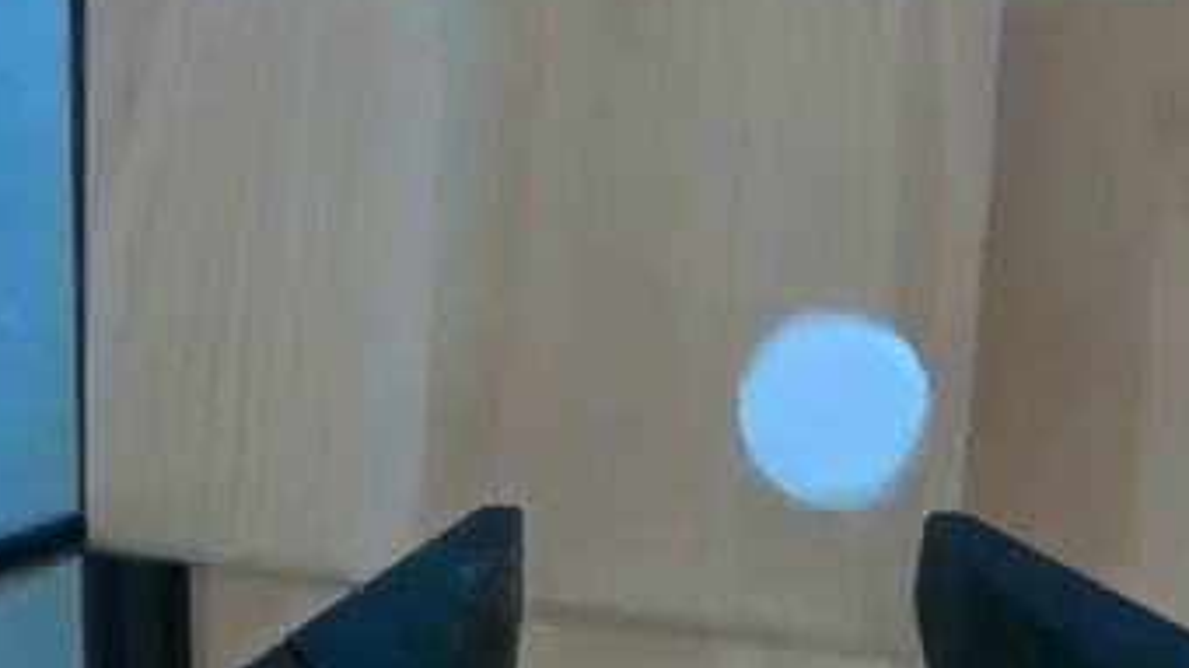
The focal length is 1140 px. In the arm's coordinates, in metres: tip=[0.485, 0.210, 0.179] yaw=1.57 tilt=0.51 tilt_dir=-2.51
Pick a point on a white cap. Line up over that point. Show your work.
White cap: at (837, 396)
Spot straight below the gripper: (815, 520)
Offset right in the image: about 0.003 m
Offset up in the image: about 0.018 m
Image right, in the arm's axes = (cos(yaw), sin(yaw)) = (cos(1.57), sin(1.57)) = (0.001, 1.000)
Image up, in the arm's axes = (-sin(yaw), cos(yaw)) = (-1.000, 0.001)
Move = offset right * image right + offset up * image up = 0.003 * (0.001, 1.000) + 0.018 * (-1.000, 0.001) = (-0.018, 0.003) m
Target = tip + move = (0.485, 0.210) + (-0.018, 0.003) = (0.467, 0.213) m
Distance to move = sqrt((-0.018)^2 + 0.003^2) = 0.018 m
Lined up before the move (within 0.02 m)? 0.018 < 0.02, so yes
